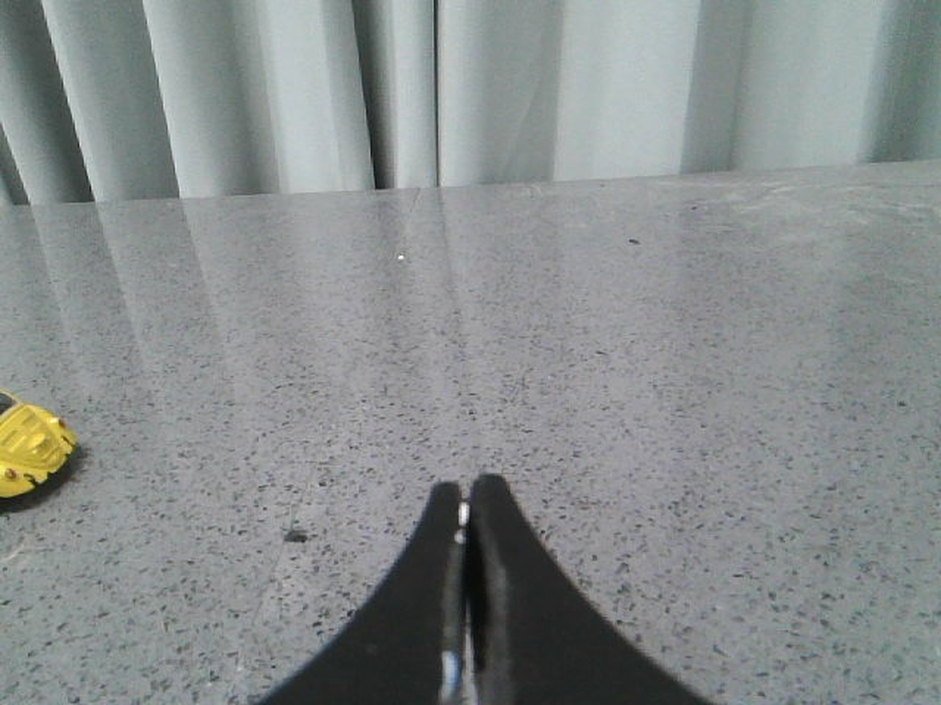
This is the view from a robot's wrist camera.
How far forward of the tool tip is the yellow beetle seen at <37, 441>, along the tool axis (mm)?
143

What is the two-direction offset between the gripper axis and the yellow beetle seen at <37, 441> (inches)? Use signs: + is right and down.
[-6.3, 2.4]

